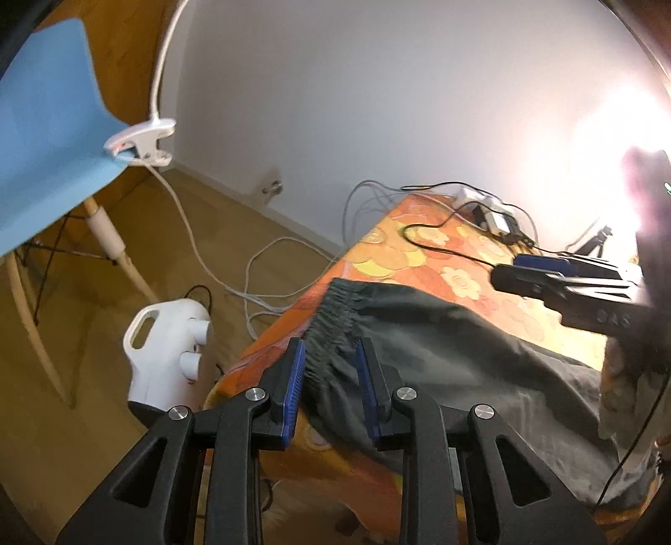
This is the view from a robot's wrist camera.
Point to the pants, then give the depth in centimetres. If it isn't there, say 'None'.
<440, 348>, 19.3 cm
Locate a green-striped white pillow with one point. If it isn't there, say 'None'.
None
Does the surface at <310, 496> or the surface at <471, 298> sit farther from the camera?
The surface at <310, 496>
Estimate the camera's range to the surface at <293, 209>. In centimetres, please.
85.2 cm
